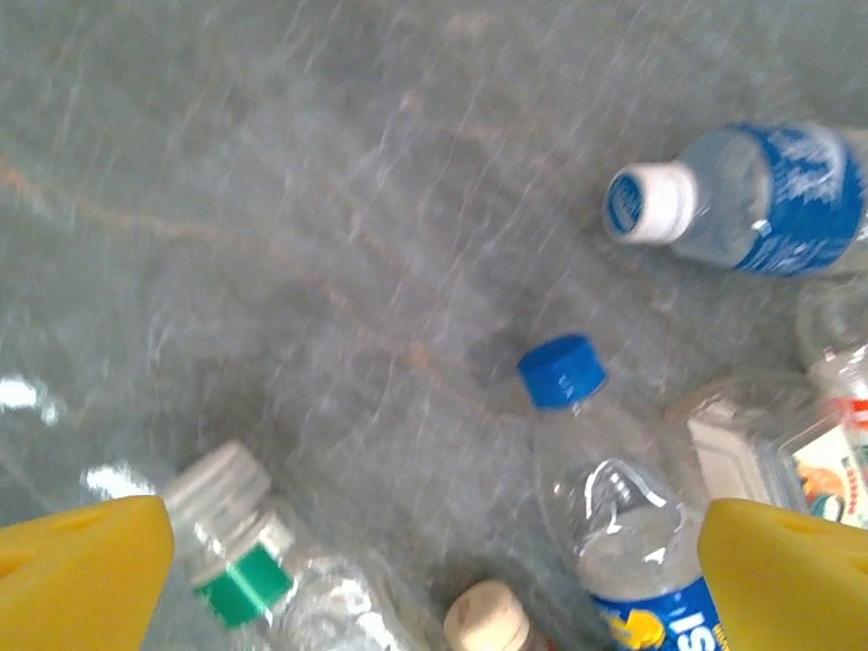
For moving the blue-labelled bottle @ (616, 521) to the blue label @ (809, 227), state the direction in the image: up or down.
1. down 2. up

2

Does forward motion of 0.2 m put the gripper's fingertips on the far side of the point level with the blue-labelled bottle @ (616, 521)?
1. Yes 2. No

1

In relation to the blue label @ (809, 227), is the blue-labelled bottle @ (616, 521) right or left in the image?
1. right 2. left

2

